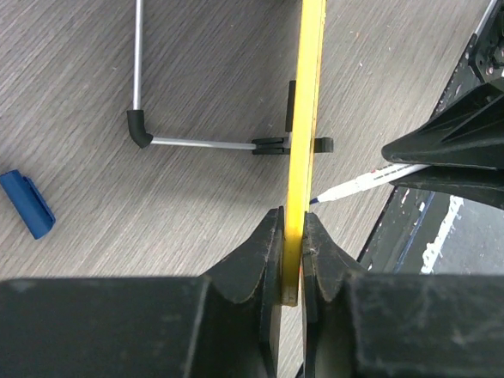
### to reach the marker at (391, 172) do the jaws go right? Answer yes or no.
yes

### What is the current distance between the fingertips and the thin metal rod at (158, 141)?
Approximately 15.5 centimetres.

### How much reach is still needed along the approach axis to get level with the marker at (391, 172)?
Close to 7.1 centimetres.

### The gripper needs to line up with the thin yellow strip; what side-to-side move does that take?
0.5 centimetres to the right or so.

